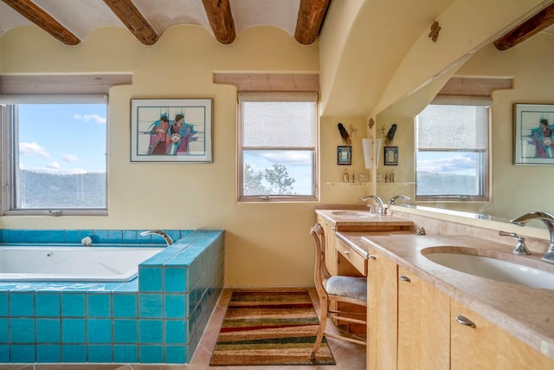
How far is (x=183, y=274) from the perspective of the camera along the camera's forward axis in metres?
1.59

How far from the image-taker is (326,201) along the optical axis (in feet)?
9.02

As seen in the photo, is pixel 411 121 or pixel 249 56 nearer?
pixel 411 121

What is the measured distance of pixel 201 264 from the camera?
1.90 metres

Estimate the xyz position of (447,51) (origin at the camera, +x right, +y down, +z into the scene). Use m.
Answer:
(1.07, -0.83, 1.58)

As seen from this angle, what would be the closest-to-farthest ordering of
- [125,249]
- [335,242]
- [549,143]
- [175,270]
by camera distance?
[549,143]
[175,270]
[335,242]
[125,249]

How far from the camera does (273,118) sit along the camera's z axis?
9.25 ft

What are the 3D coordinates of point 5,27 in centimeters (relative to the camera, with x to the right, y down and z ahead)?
(-292, -170, 272)

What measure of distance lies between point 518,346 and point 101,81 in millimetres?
3619

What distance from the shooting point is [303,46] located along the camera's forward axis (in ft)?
9.04

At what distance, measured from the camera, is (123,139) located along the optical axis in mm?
2748

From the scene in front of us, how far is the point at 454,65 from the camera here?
1.53 meters

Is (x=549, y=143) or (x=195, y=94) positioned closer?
(x=549, y=143)

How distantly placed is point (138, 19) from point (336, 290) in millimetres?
2879

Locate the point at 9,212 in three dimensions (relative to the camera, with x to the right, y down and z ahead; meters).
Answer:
(-2.94, 0.31, 2.78)

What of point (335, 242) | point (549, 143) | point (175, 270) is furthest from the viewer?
point (335, 242)

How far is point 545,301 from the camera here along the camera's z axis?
614 millimetres

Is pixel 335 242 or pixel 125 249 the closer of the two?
pixel 335 242

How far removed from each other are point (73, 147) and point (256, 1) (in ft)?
8.32

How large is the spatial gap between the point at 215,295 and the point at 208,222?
76 centimetres

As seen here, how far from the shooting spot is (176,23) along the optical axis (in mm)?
2705

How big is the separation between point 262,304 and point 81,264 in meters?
1.85

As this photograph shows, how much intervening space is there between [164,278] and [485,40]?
224cm
